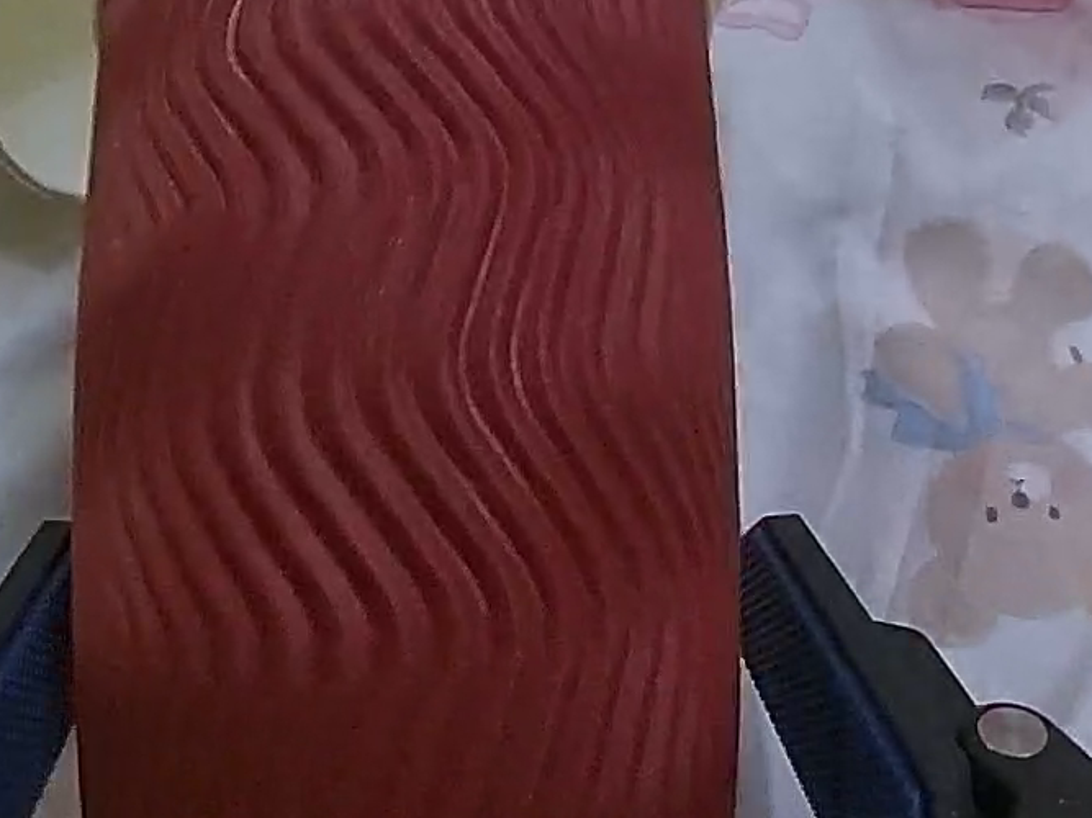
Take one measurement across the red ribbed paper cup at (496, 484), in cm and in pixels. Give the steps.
True size ~ 6.3 cm
Endpoints: (71, 484), (737, 484)
Size in pixels = 737 - 71 = 666 px
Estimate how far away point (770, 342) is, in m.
0.153
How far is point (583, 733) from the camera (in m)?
0.072
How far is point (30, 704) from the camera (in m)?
0.087
